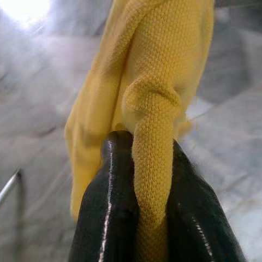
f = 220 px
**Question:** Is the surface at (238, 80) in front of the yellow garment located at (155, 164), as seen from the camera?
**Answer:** no

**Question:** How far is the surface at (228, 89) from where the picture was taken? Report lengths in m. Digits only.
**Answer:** 0.87

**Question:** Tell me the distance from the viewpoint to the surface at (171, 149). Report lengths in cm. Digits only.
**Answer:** 6

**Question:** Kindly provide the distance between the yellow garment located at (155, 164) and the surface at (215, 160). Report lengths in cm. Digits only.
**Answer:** 77

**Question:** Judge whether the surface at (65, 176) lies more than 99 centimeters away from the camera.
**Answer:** no

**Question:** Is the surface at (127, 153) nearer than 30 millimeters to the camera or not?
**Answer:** no

